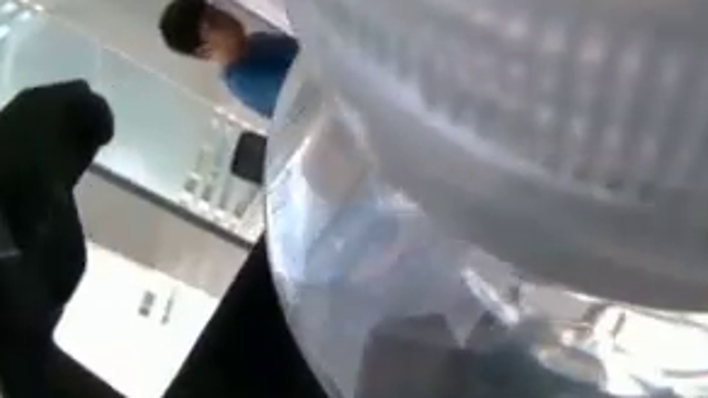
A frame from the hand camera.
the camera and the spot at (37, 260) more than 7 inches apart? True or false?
true
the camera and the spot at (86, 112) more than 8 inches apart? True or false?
true
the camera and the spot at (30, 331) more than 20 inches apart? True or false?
false
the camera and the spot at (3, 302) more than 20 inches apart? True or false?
false
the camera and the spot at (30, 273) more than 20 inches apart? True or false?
false
